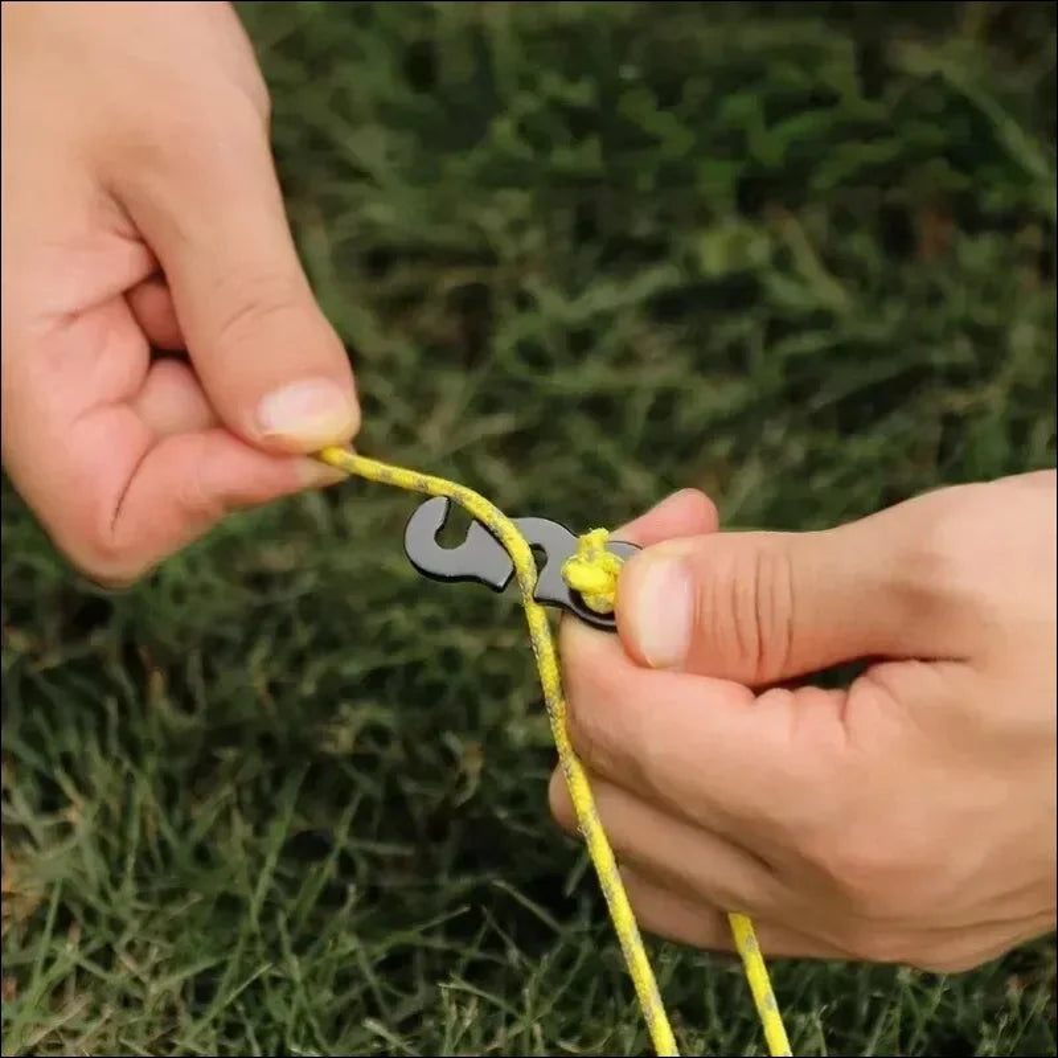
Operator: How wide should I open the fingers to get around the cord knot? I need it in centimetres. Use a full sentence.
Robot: Edge to edge, the cord knot spans 0.8 centimetres.
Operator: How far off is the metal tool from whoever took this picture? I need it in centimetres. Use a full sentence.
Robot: The metal tool sits 38.1 centimetres from the camera.
